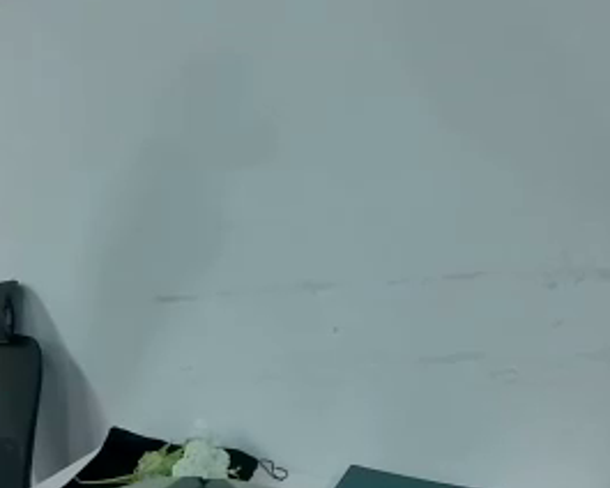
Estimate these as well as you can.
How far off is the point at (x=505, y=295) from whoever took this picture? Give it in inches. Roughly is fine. 17
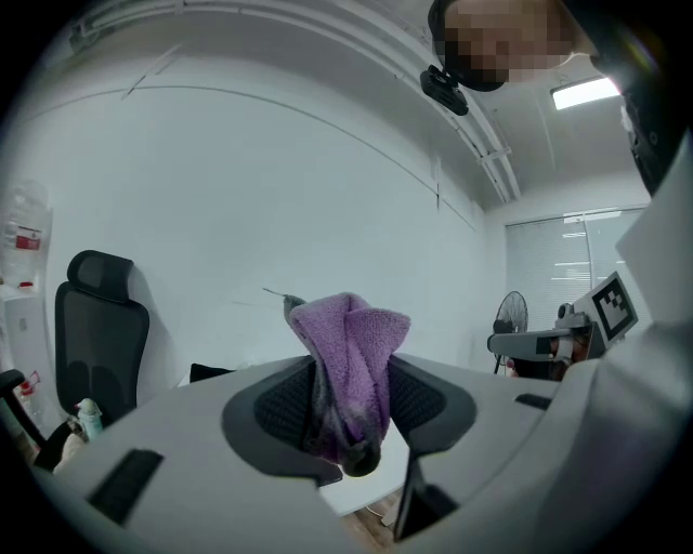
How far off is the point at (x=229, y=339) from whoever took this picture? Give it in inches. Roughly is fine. 22
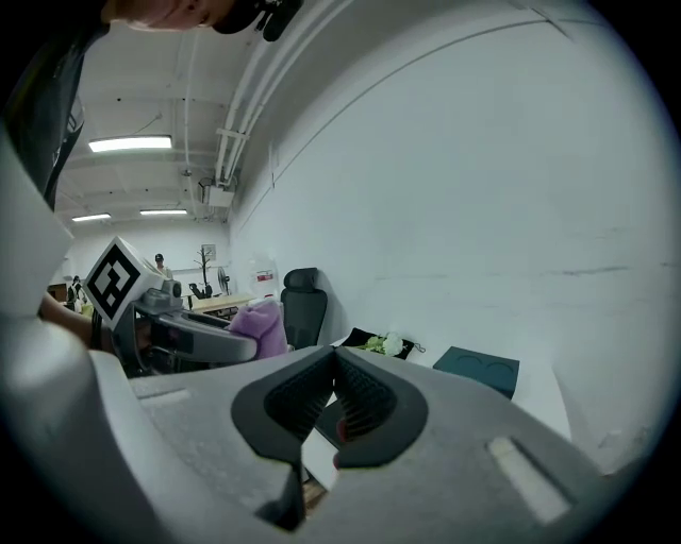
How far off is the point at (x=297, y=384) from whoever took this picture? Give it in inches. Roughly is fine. 3
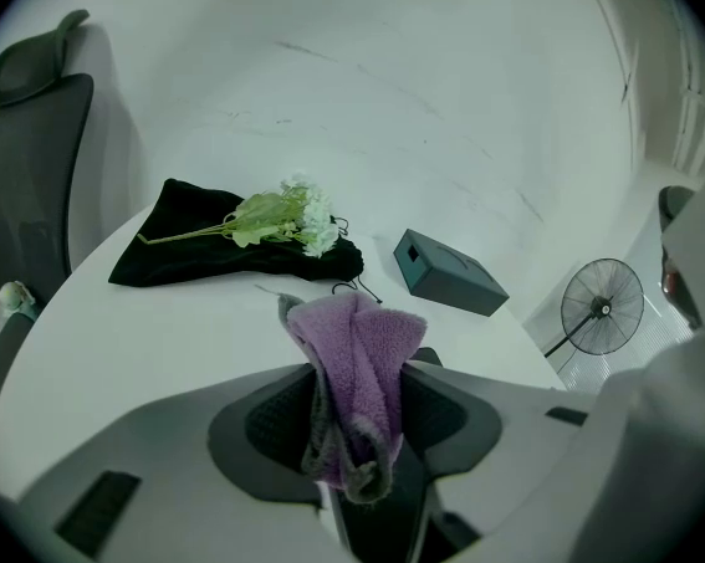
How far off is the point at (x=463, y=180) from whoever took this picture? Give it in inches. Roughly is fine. 15
